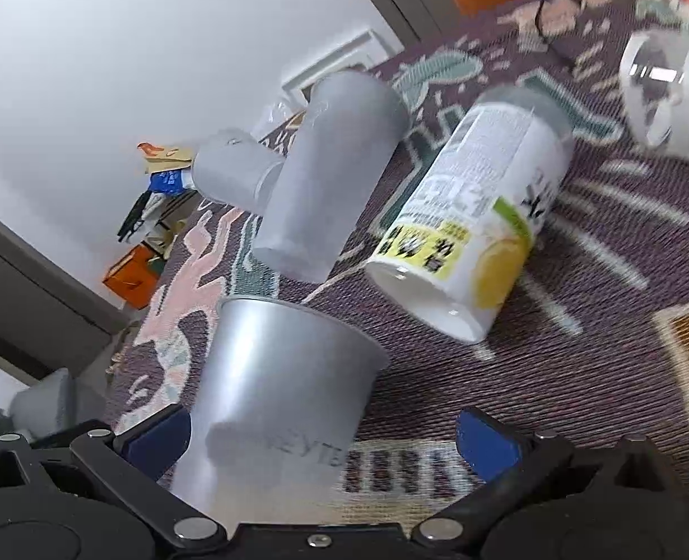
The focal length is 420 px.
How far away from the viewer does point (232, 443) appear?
15.0 cm

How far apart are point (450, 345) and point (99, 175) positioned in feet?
7.544

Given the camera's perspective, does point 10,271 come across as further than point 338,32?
Yes

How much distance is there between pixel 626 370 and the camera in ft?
0.441

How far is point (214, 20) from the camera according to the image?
143.0cm

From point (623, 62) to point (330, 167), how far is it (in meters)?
0.194

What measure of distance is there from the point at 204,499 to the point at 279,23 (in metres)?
1.748

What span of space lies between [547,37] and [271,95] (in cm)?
159.6

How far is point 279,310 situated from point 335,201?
0.418 ft

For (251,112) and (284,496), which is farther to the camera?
(251,112)

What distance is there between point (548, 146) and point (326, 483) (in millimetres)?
181

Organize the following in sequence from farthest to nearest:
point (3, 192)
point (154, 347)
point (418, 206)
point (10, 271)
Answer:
point (10, 271) → point (3, 192) → point (154, 347) → point (418, 206)

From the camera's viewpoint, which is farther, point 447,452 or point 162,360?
point 162,360

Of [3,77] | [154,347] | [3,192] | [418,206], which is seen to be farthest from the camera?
[3,192]

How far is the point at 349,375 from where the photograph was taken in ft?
0.547

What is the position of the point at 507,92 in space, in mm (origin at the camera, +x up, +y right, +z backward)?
(95, 83, -185)

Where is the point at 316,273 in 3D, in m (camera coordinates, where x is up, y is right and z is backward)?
(0.005, -0.018, -0.276)

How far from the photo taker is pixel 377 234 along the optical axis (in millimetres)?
281

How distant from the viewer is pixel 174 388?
31.9 centimetres

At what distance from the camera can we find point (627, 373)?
13.3 cm

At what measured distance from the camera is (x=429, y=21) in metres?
1.412

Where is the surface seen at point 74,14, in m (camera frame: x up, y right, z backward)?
(1.222, -1.168, -1.292)

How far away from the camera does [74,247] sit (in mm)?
2281
